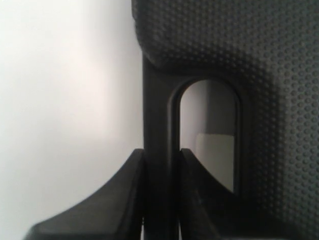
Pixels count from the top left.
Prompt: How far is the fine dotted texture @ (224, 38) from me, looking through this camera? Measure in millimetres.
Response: 81 millimetres

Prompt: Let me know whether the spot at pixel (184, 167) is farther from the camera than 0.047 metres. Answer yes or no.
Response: yes

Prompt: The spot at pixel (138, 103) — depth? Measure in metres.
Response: 0.143 metres

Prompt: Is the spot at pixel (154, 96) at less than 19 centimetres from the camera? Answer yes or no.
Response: yes

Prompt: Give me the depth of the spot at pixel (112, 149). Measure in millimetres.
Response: 149 millimetres

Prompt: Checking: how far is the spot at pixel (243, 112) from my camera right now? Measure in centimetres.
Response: 9.1 centimetres

